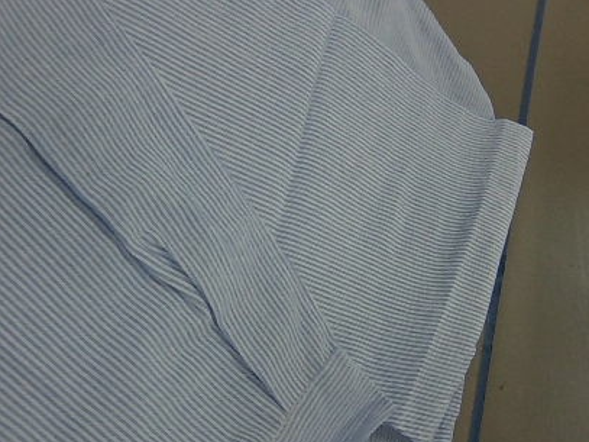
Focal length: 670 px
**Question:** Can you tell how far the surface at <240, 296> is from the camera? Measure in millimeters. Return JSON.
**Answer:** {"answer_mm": 293}

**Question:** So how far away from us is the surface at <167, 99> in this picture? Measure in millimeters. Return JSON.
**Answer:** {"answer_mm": 276}

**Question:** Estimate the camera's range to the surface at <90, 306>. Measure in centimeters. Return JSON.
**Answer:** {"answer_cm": 24.7}

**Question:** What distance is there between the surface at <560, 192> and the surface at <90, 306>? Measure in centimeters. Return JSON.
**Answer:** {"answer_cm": 37.7}

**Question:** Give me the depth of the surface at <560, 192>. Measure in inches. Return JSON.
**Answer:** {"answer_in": 19.8}

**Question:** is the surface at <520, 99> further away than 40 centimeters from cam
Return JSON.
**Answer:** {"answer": true}

